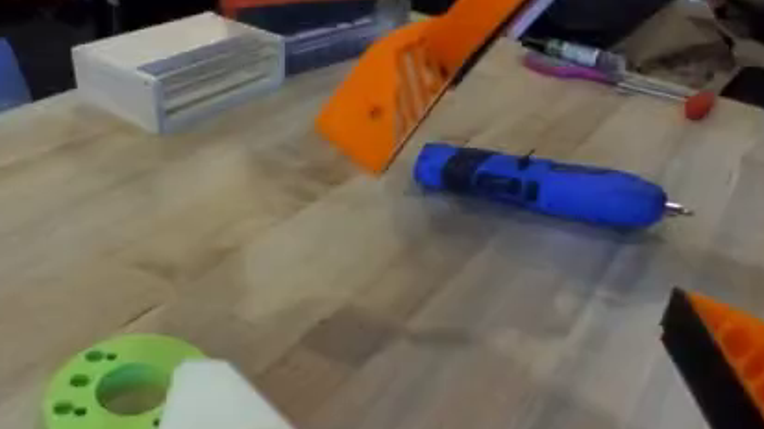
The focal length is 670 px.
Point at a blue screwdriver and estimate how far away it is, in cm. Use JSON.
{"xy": [544, 183], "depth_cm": 54.2}
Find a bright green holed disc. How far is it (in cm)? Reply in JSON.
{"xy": [119, 402], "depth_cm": 36.2}
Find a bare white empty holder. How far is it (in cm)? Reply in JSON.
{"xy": [178, 74], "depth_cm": 62.6}
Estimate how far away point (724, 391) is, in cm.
17.4
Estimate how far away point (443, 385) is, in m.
0.399
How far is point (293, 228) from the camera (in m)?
0.517
